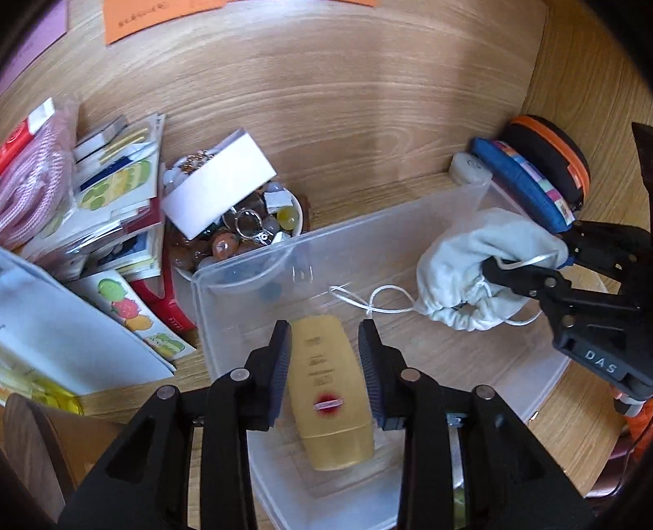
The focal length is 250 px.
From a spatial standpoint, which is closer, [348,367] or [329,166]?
[348,367]

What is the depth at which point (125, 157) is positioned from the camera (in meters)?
0.095

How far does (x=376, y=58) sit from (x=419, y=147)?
0.135 meters

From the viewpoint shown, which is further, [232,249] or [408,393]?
[232,249]

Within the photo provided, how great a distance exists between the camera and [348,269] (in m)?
0.204

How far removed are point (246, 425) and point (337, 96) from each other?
23.9cm

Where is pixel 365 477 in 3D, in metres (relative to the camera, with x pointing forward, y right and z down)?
(0.126, 0.027, 0.146)

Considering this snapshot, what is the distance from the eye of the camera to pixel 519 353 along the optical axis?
0.572ft

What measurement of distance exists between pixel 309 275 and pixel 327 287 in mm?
24

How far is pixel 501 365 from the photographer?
0.170 m

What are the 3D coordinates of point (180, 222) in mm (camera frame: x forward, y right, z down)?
(139, -92, -27)

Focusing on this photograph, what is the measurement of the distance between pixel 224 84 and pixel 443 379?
28.3cm

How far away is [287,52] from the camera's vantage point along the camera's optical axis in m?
0.141

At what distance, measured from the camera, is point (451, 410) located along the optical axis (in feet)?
0.202

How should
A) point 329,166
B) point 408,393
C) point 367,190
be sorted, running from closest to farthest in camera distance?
point 408,393, point 329,166, point 367,190

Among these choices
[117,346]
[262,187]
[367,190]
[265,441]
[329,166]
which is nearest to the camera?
[117,346]

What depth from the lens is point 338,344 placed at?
0.157m

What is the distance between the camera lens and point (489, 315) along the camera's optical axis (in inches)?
5.56

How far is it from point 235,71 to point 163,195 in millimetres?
107

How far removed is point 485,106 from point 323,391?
0.393 m

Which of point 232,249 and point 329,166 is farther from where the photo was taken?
point 329,166

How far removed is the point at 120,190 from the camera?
85 mm

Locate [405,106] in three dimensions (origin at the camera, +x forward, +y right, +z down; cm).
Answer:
(22.2, 8.5, -16.9)
